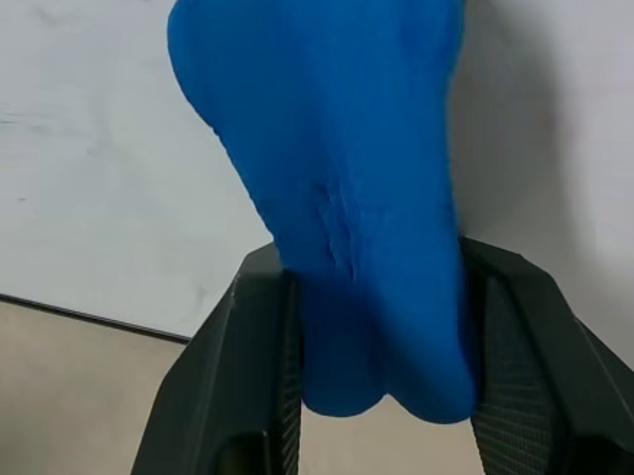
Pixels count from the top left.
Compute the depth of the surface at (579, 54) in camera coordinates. 0.08 m.
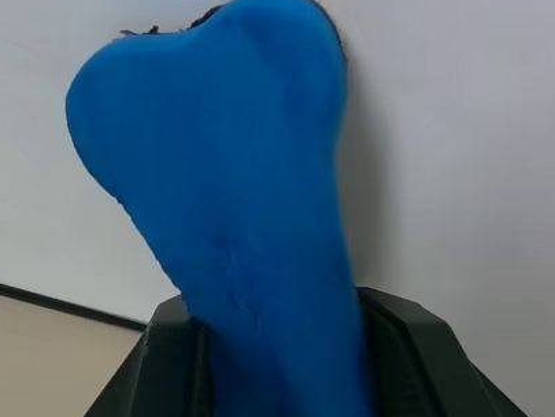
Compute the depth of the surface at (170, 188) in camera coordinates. 0.07 m.
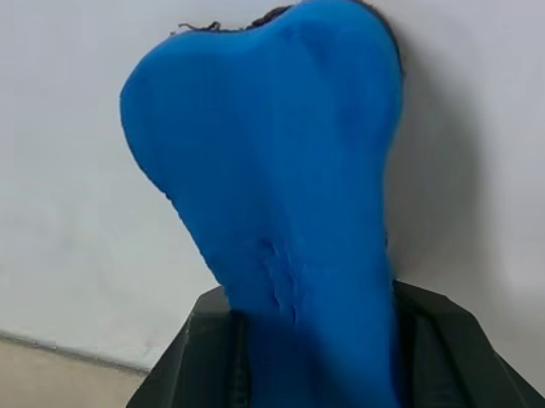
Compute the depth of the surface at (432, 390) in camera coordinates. 0.07 m.
